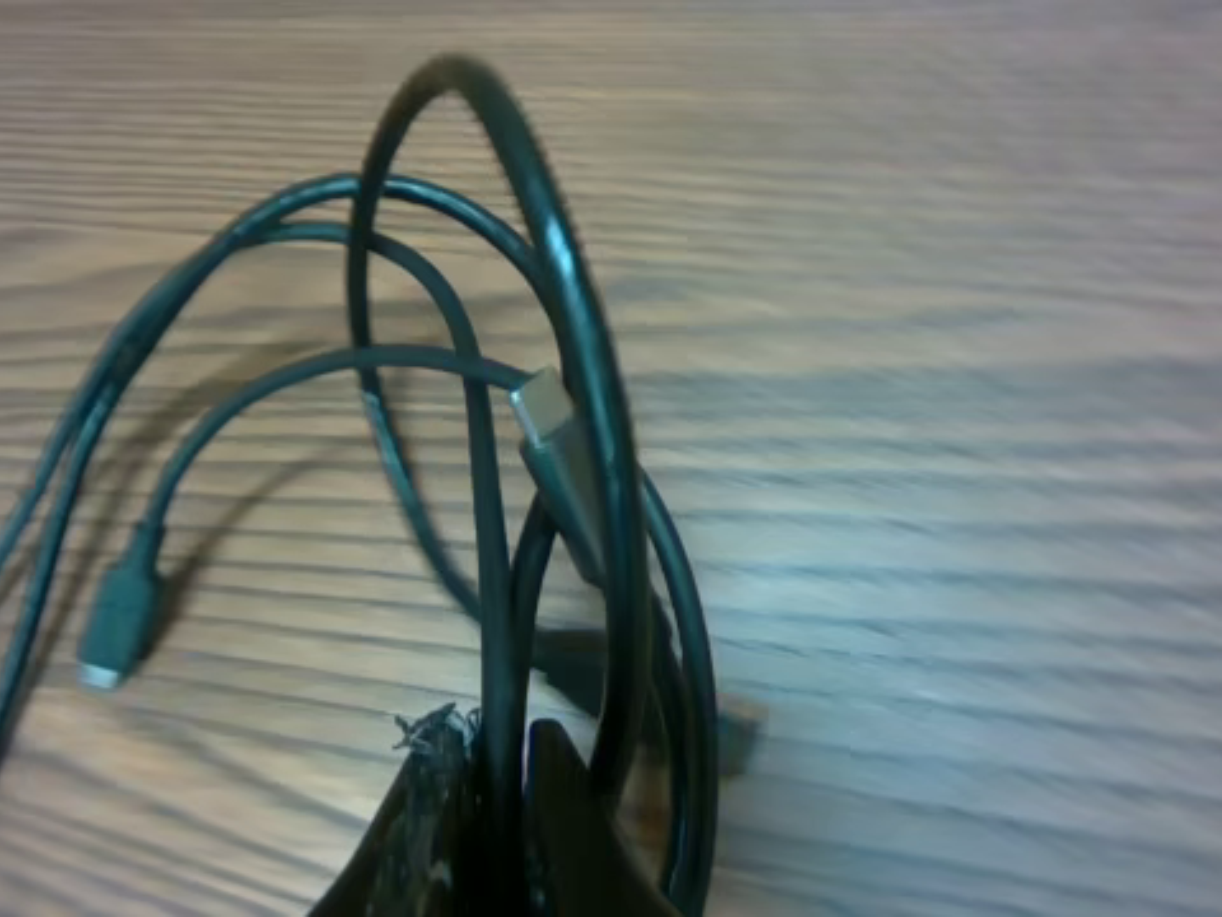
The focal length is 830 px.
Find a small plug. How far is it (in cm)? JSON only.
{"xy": [126, 615], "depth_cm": 17.9}
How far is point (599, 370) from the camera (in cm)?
7.7
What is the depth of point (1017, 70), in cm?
19.3
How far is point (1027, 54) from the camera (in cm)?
19.4
